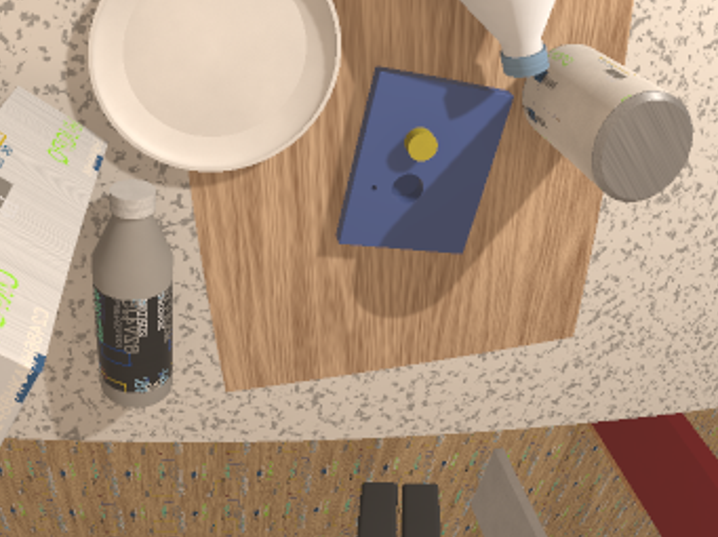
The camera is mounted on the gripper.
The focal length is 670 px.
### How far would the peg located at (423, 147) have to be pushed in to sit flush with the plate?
0.4 in.

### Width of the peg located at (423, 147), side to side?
0.8 in.

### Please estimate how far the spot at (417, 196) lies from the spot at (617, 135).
6.2 in.

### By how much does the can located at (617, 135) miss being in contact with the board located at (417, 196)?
0.4 in.

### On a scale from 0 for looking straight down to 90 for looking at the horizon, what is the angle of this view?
35°.

